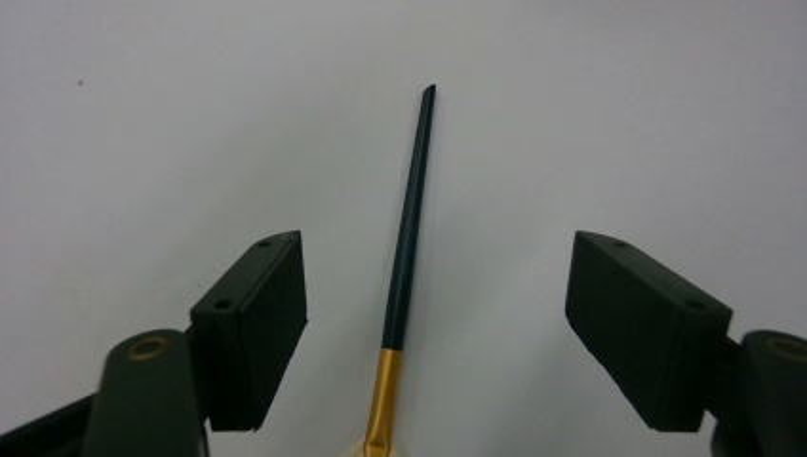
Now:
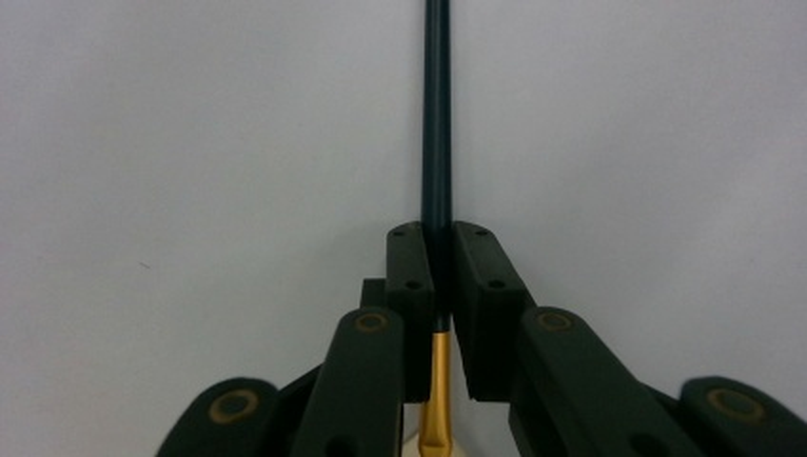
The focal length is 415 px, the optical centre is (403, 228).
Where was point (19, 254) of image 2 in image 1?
[125, 267]
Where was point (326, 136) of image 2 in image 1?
[336, 212]
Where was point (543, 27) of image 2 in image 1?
[482, 159]
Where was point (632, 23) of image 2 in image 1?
[541, 161]
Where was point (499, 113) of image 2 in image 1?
[451, 208]
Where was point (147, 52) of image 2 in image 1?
[239, 156]
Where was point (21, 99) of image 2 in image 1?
[161, 176]
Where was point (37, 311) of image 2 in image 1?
[121, 307]
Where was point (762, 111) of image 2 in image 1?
[637, 221]
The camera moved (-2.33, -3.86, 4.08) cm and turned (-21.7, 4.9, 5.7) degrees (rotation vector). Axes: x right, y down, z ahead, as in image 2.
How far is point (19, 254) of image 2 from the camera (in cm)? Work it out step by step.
Same point in image 1: (125, 267)
Lens distortion: small
Corrected for the turn = (125, 267) rotated by (21.7, -4.9, -5.7) degrees = (60, 137)
Parallax in y = 137 - 254 = -117 px
Pixels from centre = 137 - 228 = -91 px
Depth = (focal length × move down - pixels from centre × move ahead) / parallax = (415 × (-3.86) - (-91) × 4.08) / (-117) = (-1601.9 - (-371.28)) / (-117) = -1230.62 / (-117) = 10.5 cm
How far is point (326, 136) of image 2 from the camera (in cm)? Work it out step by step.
Same point in image 1: (336, 212)
Lens distortion: small
Corrected for the turn = (336, 212) rotated by (21.7, -4.9, -5.7) degrees = (281, 52)
Parallax in y = 52 - 136 = -84 px
Pixels from centre = 52 - 228 = -176 px
Depth = (focal length × move down - pixels from centre × move ahead) / parallax = (415 × (-3.86) - (-176) × 4.08) / (-84) = (-1601.9 - (-718.08)) / (-84) = -883.82 / (-84) = 10.5 cm
